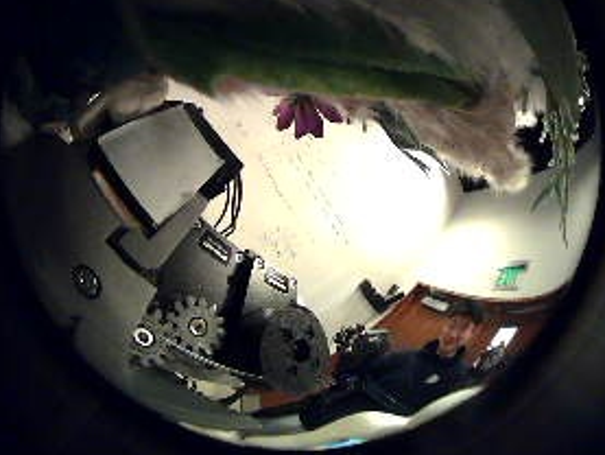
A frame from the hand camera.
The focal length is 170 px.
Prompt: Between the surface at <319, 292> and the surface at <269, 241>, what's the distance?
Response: 55 cm

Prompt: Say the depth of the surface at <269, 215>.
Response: 122 cm

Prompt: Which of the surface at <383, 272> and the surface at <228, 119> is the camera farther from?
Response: The surface at <383, 272>

